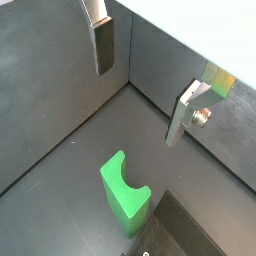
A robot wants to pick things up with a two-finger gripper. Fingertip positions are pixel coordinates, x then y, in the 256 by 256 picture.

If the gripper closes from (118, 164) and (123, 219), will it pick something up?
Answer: No

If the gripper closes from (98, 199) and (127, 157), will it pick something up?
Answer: Yes

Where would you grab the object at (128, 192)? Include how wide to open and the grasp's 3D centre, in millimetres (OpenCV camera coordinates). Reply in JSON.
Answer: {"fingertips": [[103, 209], [136, 172]], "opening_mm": 59, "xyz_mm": [-6, 63, 216]}

